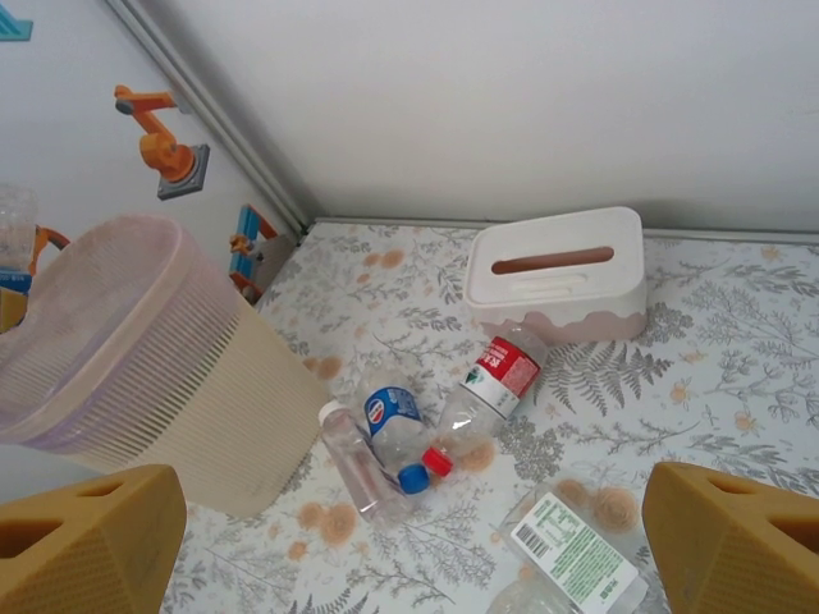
Operator: After a vertical flip of this frame, where would the bin located at (128, 360) appear: right or left? Answer in JSON.
Robot: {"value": "left"}
Operator: When laying out callouts, which side of the red-label bottle located at (493, 380), right or left, is nearer the gripper? Answer in JSON.
Robot: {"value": "left"}
Operator: After exchanging the two side halves of this picture, would the left half contain the part of the bin located at (128, 360)? Answer in JSON.
Robot: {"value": "no"}
Operator: To push the green-label bottle located at (576, 557) toward the gripper, which side of it should your hand go on, left or right, as seen from the camera? Answer in JSON.
Robot: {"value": "right"}
Operator: After a quarter turn clockwise of the image, which of the green-label bottle located at (576, 557) or the red-label bottle located at (493, 380) lies closer to the left edge? Answer in JSON.
Robot: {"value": "the green-label bottle"}
